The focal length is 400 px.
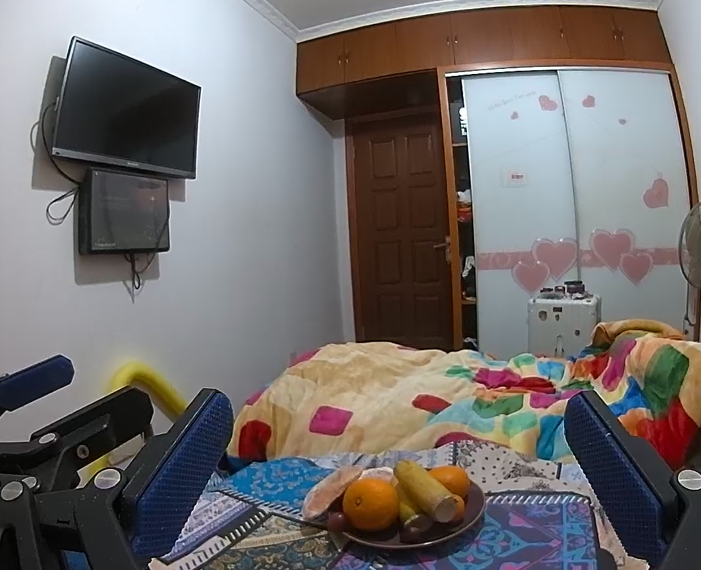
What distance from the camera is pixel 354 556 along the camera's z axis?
0.36 meters

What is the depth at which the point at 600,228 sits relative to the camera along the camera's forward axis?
75.19 inches

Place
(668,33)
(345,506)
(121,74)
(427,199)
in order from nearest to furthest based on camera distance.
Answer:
(345,506) → (121,74) → (668,33) → (427,199)

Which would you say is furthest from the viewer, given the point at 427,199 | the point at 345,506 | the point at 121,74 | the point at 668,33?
the point at 427,199

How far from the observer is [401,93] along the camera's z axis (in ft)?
8.51

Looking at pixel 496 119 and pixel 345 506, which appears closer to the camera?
pixel 345 506

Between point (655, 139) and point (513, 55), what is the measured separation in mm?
1007

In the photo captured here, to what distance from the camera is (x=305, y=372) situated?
1.06 meters

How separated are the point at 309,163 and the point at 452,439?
2433mm

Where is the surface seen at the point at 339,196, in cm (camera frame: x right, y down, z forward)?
(-9.8, -71.1, 316.8)

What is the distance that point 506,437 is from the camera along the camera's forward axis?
70.0 cm

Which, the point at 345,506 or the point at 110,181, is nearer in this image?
the point at 345,506

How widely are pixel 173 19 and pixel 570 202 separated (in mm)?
2307

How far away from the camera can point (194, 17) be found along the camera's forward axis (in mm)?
1558

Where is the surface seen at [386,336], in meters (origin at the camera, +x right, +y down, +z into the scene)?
(0.280, 0.398, 3.078)

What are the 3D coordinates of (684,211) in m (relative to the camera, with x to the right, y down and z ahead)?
(1.908, -0.432, 1.670)

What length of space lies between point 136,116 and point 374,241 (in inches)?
82.73

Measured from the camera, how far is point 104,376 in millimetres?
1217

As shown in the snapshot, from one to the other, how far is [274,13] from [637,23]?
2.38 meters

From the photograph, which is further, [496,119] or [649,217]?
[496,119]

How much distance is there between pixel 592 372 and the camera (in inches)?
41.62

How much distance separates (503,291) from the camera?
217.6 centimetres

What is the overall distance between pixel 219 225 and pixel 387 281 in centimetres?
151.8
